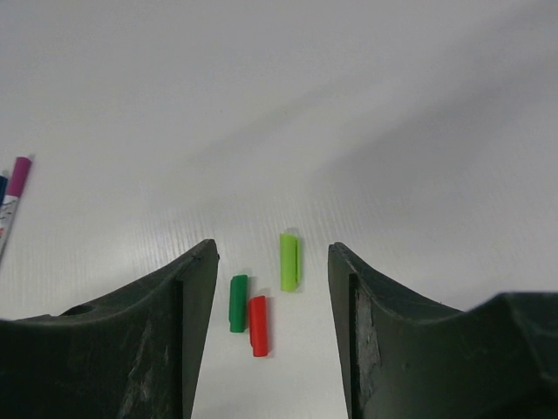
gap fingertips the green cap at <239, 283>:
12 centimetres
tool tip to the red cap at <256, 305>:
11 centimetres
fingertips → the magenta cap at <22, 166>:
34 centimetres
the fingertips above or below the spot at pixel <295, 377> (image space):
above
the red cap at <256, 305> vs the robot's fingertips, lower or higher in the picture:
lower
